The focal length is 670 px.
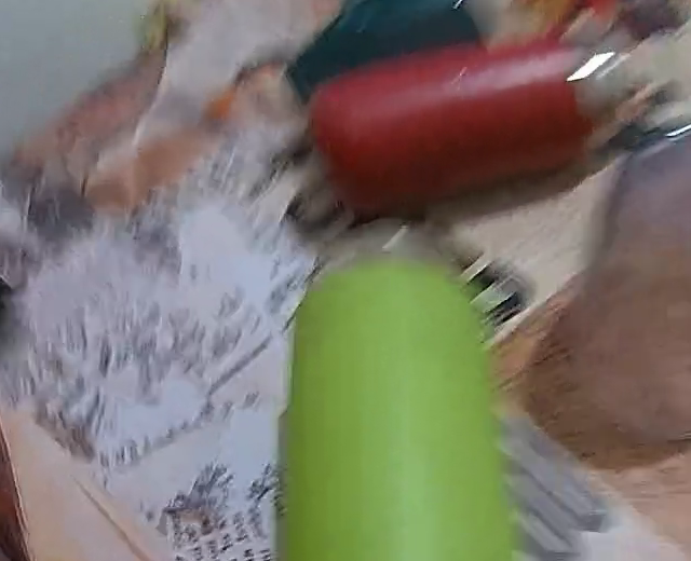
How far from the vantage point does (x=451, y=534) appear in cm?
13.5

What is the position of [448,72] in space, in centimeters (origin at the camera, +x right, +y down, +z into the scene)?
(3.6, -7.9, 24.1)

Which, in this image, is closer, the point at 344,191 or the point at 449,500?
the point at 449,500

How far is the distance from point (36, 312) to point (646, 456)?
0.840 ft

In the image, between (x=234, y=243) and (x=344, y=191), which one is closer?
(x=344, y=191)

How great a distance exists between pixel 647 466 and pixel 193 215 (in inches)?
8.44

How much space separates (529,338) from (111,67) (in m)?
1.212

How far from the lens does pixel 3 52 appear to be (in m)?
1.041

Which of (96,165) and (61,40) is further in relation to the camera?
(61,40)

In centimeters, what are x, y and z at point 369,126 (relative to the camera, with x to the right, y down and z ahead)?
(0.8, -5.6, 23.9)

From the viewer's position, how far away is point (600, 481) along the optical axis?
0.178 m

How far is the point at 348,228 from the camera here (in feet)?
0.881

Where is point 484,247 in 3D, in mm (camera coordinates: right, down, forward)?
(51, -13, 247)

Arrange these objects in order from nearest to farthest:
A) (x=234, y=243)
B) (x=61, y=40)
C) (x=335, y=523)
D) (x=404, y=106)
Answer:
(x=335, y=523)
(x=404, y=106)
(x=234, y=243)
(x=61, y=40)

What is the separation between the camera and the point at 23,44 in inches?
41.82

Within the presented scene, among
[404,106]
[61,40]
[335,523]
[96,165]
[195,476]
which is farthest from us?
[61,40]

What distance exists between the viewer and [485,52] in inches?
9.57

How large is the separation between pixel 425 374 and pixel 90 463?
135mm

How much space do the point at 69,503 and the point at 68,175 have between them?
0.297 m

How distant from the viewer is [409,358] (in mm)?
161

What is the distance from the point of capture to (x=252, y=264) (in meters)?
0.267

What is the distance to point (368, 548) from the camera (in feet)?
0.436

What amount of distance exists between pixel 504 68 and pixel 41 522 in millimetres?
236
